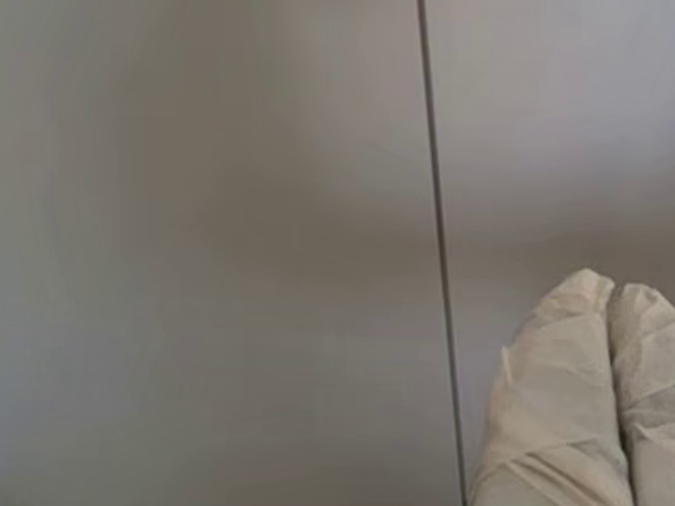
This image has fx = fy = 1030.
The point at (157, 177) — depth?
Maybe 0.761 m.

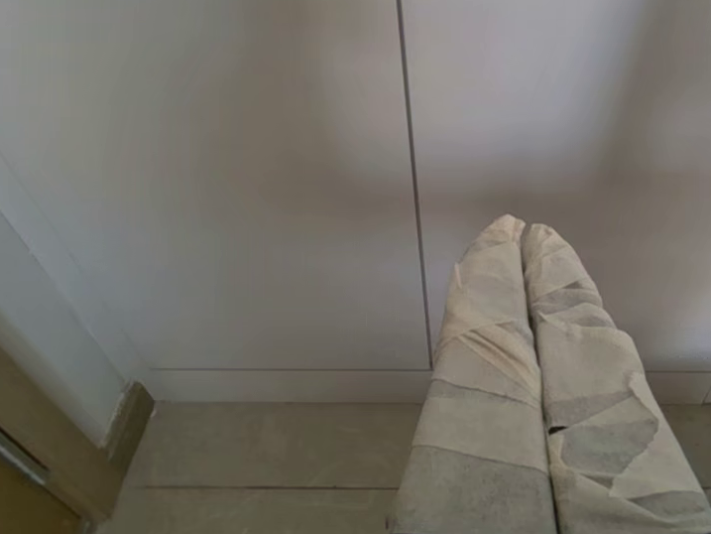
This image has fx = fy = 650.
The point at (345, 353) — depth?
Maybe 1.026 m.

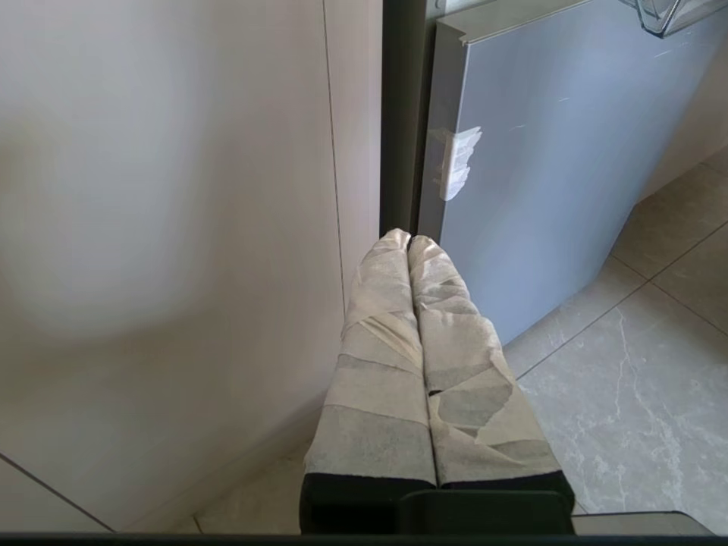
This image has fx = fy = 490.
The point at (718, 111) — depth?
Maybe 1.289 m.

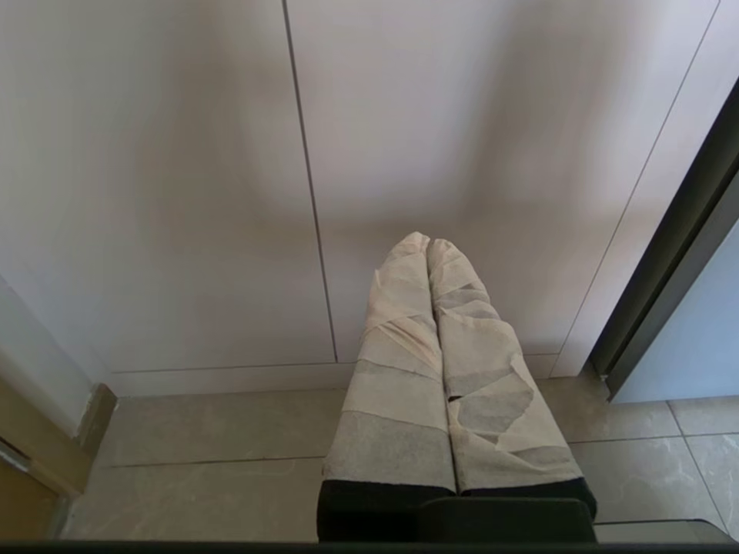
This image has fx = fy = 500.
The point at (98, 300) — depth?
Maybe 0.850 m.

